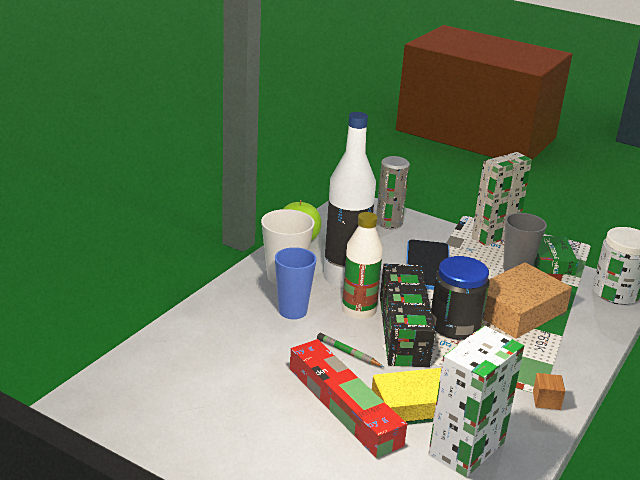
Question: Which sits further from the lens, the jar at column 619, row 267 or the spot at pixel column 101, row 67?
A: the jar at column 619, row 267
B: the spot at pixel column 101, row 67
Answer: B

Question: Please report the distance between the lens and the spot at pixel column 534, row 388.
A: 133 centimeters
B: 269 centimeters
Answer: A

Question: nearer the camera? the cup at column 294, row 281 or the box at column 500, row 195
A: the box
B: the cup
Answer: B

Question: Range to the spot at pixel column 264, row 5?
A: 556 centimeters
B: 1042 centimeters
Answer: A

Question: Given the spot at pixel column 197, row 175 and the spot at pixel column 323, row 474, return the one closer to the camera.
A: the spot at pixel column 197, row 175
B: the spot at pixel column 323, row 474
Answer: B

